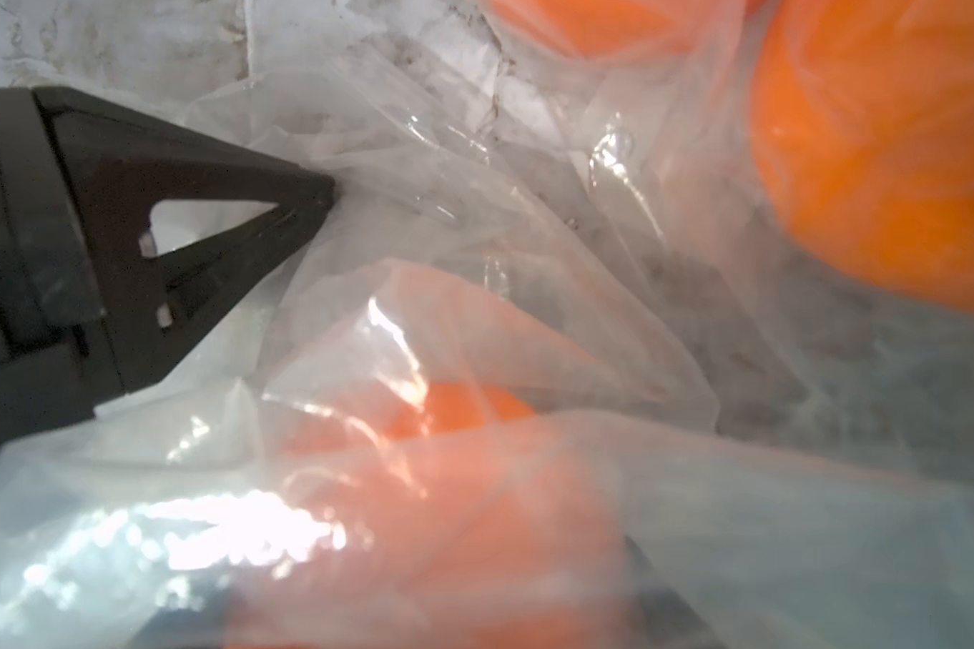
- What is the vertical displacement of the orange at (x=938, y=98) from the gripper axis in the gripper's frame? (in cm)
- Up 8.0 centimeters
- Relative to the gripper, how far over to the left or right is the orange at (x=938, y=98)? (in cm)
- Right 6.8 centimeters
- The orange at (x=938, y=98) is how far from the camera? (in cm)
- 6.4 centimeters
